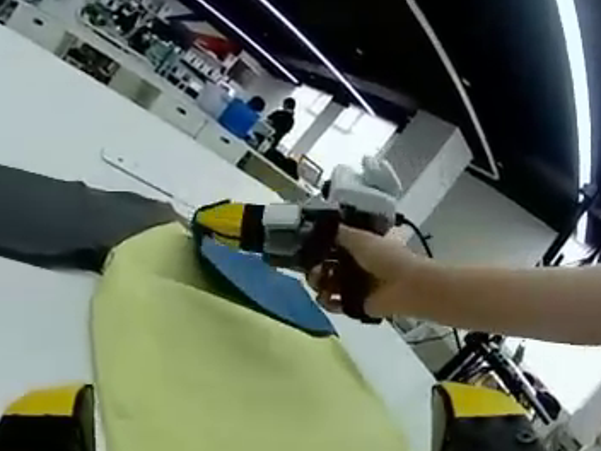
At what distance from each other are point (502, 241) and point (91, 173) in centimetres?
520.2

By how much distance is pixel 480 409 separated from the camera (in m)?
0.087

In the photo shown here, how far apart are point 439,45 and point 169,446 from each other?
3671mm

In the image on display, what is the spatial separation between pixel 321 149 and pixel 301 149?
31.5cm

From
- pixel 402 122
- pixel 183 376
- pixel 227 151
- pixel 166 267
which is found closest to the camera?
pixel 183 376

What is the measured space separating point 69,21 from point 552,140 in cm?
435.0

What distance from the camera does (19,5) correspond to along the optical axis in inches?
50.53

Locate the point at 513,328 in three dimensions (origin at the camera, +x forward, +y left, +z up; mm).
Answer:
(271, -192, -88)

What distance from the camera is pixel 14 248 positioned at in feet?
0.610

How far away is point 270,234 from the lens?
12.43 inches

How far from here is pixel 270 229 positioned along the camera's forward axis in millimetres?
315

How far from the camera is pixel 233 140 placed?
2.545m

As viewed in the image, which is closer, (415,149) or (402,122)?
(415,149)

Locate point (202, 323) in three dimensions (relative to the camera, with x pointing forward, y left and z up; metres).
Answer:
(0.292, 0.083, -0.084)

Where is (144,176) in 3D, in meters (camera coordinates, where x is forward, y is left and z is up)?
(0.496, 0.230, 0.074)

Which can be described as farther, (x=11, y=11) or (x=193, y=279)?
(x=11, y=11)

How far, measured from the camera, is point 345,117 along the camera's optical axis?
17.715ft

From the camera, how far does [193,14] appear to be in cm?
511.9

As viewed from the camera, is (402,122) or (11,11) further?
(402,122)

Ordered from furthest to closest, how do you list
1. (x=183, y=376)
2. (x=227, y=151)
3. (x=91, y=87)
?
(x=227, y=151)
(x=91, y=87)
(x=183, y=376)

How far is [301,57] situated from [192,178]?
5.423 meters

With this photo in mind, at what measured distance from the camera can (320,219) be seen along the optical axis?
12.61 inches

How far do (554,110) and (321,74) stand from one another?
3.615m
